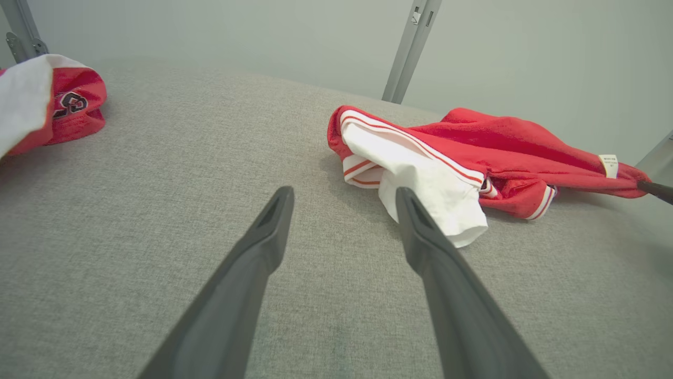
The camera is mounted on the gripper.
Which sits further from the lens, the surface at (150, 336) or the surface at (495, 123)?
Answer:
The surface at (495, 123).
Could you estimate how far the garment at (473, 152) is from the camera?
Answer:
~10.4 in.
